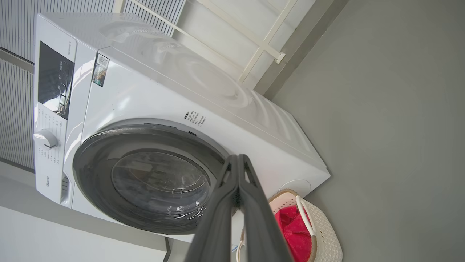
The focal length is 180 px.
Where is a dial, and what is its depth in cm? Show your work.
Location: (45, 139)
Edge pixels: (40, 130), (50, 149)
Apparent span = √((50 - 40)² + (149 - 130)²) = 21 px
Actual span ≈ 5.4 cm
Distance from the camera = focal length × actual span / apparent span = 180 × 5.4 / 21 = 46.3 cm
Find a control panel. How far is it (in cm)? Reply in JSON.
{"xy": [54, 80], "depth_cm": 38.2}
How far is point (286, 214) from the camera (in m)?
0.499
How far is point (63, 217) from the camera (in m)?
1.396
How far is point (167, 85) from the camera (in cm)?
38.9
